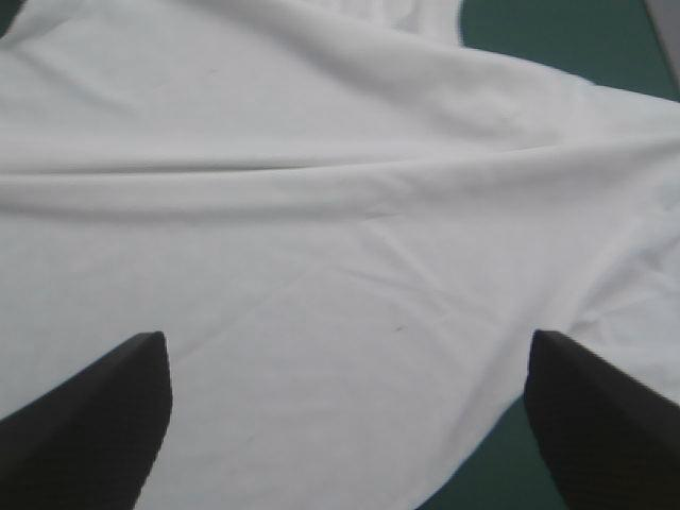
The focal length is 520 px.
The T-shirt at (318, 211) sits 34.9 centimeters from the camera.
Measured point to point, pixel (320, 201) and the T-shirt at (318, 211) are 0.7 centimeters apart.
A string stretched from pixel (177, 116) to pixel (261, 419) would measure 20.8 centimeters.
Of the two, pixel (524, 109) and pixel (261, 419), the farther is pixel (524, 109).
Looking through the camera, pixel (177, 116) is about 36.2 centimeters away.
The z-distance from the camera to pixel (387, 141) is 36.4 centimeters.
